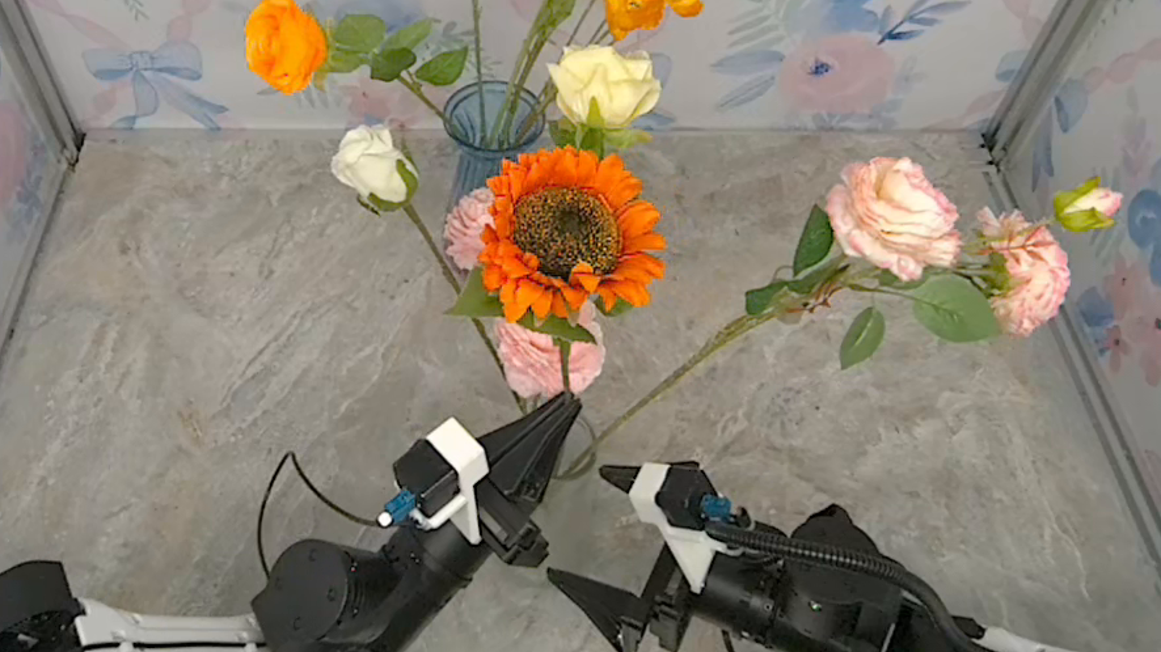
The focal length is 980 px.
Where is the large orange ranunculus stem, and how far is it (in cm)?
(291, 51), 72.0 cm
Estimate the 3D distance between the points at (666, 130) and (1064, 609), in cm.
67.4
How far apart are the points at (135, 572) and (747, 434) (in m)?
0.597
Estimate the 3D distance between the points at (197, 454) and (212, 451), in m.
0.016
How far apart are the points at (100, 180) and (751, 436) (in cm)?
81.5
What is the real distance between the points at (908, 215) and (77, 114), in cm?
103.6
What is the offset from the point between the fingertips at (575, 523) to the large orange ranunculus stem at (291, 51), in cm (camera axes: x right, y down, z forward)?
-21.2, -35.5, -2.6
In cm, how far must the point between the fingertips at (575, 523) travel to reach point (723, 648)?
13.8
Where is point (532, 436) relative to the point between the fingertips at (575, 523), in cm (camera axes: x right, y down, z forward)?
-3.9, -8.9, -11.4
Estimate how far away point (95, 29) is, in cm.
114.6
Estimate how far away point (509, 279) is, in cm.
47.4
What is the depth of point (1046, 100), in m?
1.177
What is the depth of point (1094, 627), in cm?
86.2
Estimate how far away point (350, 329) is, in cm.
105.9
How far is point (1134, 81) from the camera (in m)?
1.041
